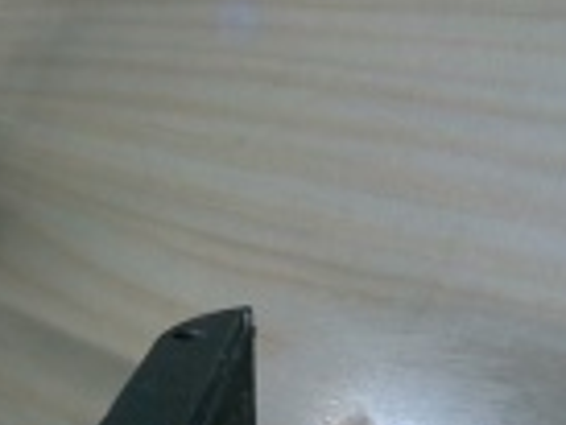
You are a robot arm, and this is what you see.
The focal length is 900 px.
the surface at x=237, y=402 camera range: 9 cm
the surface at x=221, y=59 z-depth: 20 cm
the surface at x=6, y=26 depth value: 25 cm
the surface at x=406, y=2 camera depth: 17 cm
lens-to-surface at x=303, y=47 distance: 19 cm
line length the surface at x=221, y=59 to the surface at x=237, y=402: 12 cm
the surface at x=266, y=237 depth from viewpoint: 17 cm
